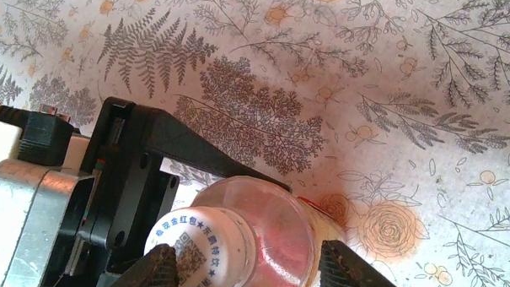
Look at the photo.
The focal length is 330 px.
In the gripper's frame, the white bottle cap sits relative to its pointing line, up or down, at two millimetres up.
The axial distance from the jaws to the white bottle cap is five millimetres.
